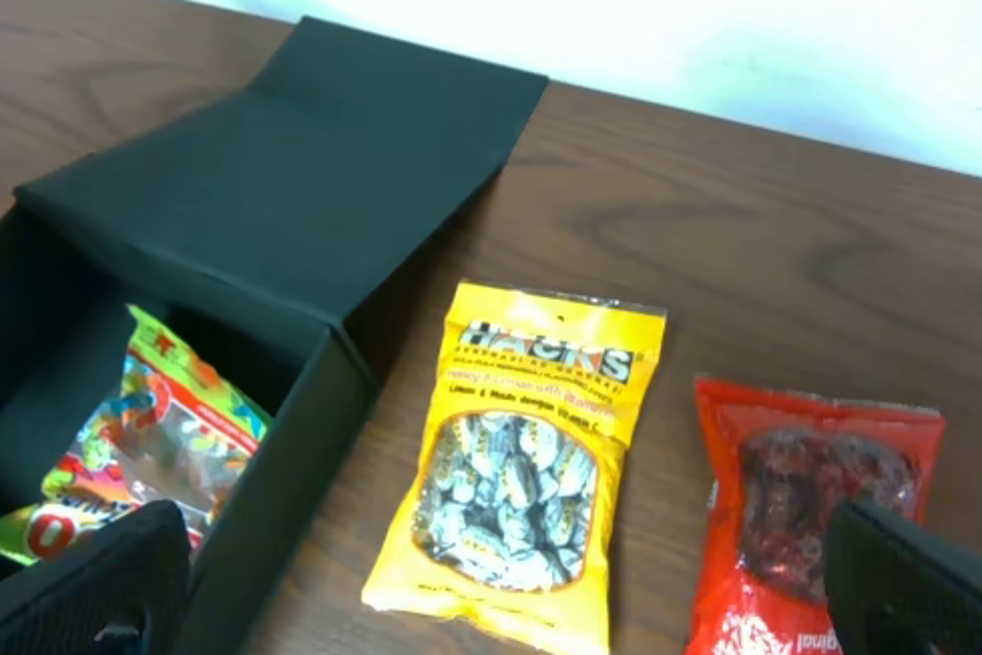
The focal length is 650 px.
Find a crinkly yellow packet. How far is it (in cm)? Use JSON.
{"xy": [495, 549], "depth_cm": 28.9}
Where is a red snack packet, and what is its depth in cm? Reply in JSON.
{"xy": [804, 449], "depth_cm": 28.9}
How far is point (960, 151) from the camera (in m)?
0.41
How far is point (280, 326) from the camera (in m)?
0.31
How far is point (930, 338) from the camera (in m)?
0.34
